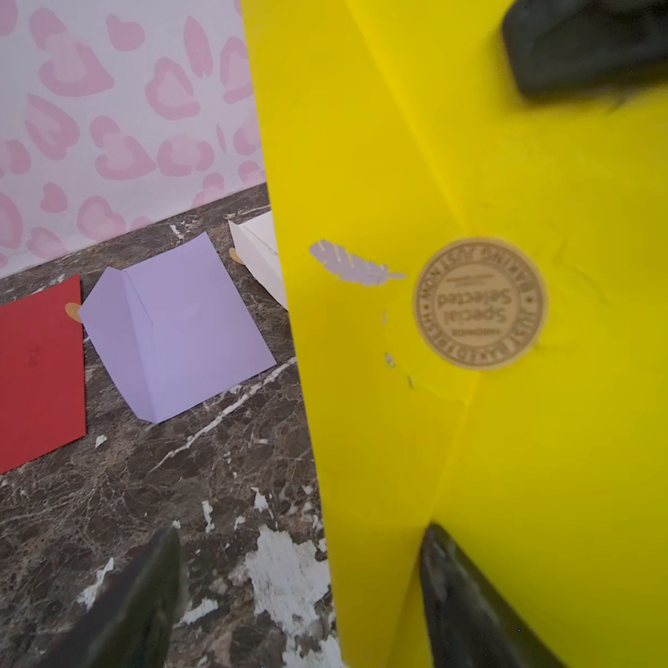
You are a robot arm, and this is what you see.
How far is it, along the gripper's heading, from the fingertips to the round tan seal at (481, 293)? 0.4 inches
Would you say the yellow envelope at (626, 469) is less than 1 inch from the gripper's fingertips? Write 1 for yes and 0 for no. 0
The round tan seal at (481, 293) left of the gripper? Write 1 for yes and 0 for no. 0
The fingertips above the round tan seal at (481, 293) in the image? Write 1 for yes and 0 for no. 0
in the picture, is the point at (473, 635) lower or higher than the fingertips lower
